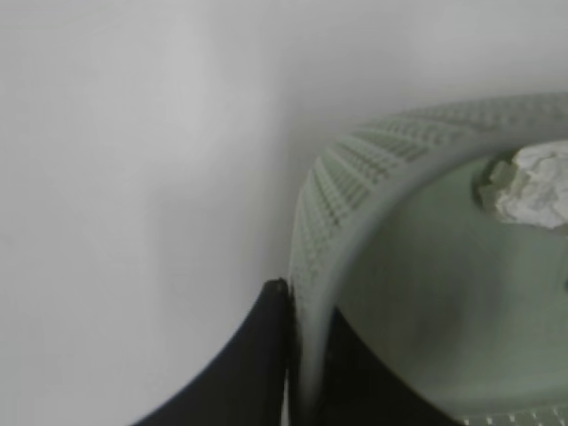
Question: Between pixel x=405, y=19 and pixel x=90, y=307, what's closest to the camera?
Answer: pixel x=405, y=19

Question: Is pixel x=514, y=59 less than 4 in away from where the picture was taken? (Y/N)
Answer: N

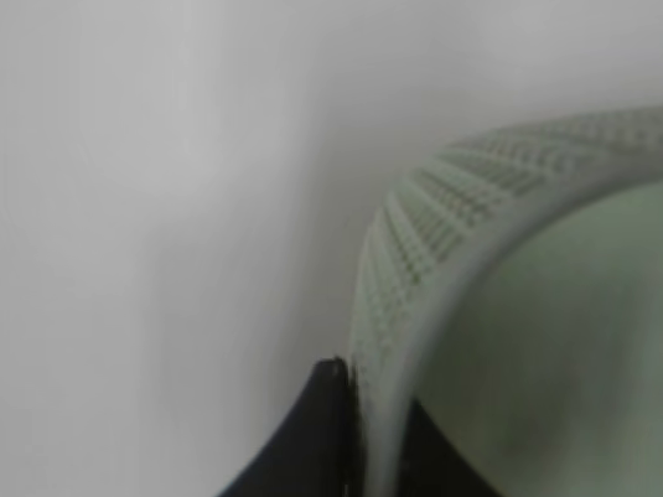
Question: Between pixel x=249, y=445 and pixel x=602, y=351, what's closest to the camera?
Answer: pixel x=602, y=351

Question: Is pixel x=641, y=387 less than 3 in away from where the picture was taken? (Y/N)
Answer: N

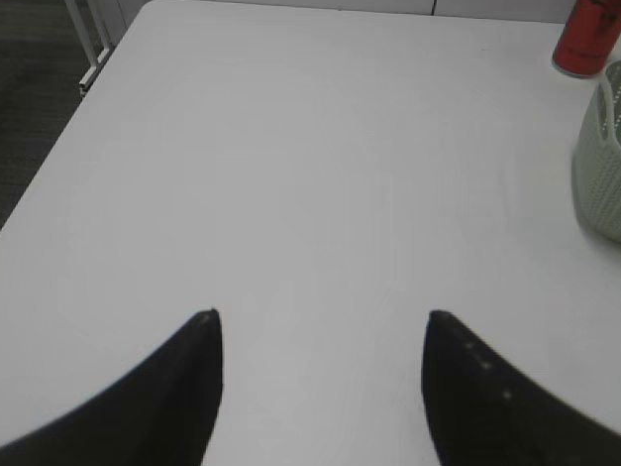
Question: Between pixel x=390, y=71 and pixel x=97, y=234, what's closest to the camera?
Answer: pixel x=97, y=234

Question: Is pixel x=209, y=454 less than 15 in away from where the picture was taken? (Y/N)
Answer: Y

